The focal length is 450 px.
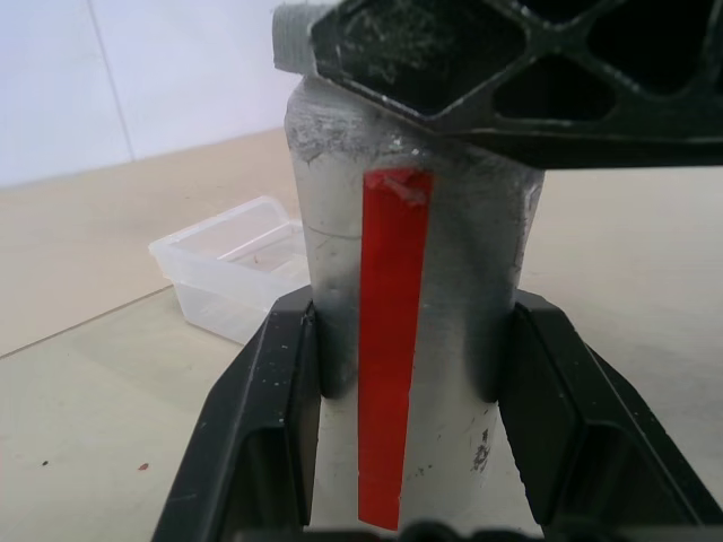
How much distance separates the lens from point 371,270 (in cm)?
6.6

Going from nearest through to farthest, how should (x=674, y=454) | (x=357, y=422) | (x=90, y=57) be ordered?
1. (x=674, y=454)
2. (x=357, y=422)
3. (x=90, y=57)

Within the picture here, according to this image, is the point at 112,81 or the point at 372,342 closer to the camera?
the point at 372,342

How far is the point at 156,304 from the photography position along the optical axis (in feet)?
0.856

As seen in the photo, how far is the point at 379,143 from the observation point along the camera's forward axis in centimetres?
6.0

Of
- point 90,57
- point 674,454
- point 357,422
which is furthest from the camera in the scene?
point 90,57

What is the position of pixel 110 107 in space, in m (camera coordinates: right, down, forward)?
(-0.317, -0.210, 0.554)

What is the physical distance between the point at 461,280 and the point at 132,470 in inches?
5.48

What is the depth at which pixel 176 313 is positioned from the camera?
251mm

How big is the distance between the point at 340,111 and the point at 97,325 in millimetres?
234

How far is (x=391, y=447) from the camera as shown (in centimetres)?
8.1

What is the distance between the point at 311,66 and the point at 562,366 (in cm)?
5.7

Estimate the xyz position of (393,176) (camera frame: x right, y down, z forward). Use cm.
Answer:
(0.4, -1.3, 6.1)

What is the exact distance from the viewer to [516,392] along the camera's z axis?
0.265 feet

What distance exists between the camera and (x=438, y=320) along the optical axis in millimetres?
70

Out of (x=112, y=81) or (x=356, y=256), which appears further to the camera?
(x=112, y=81)

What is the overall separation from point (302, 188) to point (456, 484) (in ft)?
0.222

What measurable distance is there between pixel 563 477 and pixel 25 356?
0.804 feet

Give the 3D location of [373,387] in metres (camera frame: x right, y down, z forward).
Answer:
(0.002, 0.019, 0.075)

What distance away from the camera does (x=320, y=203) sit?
69mm

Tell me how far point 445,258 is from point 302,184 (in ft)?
0.085

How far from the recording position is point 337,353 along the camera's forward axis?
82 mm
